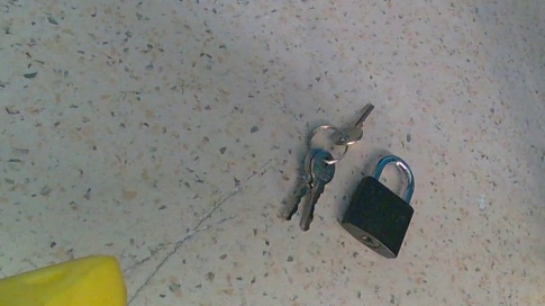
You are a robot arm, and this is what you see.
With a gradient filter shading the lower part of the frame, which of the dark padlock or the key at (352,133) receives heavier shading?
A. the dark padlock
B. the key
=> A. the dark padlock
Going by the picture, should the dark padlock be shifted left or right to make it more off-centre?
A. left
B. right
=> B. right
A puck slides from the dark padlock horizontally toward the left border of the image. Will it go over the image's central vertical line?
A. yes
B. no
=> A. yes
